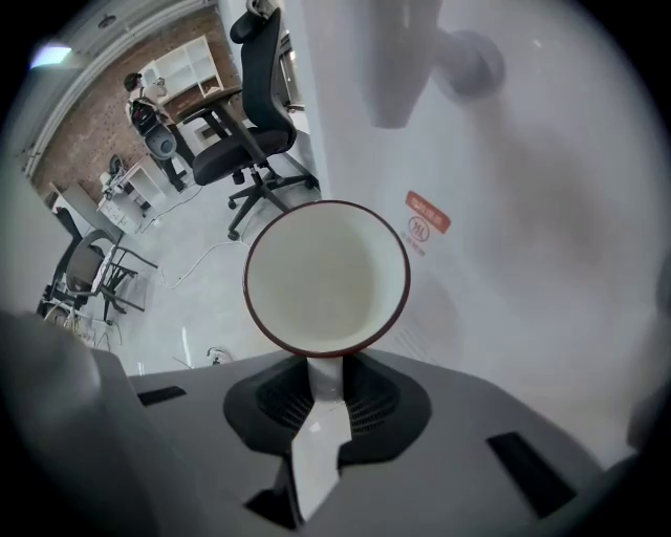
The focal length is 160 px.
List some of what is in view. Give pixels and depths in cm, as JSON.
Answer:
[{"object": "cup", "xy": [324, 278], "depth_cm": 9.5}]

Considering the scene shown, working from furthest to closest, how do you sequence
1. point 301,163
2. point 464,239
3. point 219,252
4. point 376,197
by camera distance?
point 301,163, point 219,252, point 376,197, point 464,239

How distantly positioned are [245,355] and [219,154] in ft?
2.933

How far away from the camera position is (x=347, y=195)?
131mm

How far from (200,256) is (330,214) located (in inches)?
49.59

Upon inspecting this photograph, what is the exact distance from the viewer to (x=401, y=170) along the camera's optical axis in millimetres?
88

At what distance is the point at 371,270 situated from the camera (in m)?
0.091

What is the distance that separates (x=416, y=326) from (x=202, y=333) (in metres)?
1.002

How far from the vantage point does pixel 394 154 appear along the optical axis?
8.2 centimetres

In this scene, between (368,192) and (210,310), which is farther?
(210,310)

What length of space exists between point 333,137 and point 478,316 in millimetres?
152

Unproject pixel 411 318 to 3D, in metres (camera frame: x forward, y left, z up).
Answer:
(0.160, -0.084, -0.056)

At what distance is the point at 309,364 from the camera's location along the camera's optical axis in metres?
0.085

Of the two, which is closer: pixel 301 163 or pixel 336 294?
pixel 336 294

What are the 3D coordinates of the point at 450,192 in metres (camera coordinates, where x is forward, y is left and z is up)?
(0.068, -0.060, 0.039)

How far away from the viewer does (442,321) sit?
0.117 meters

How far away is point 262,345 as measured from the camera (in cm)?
62.6

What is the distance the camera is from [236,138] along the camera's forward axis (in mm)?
473
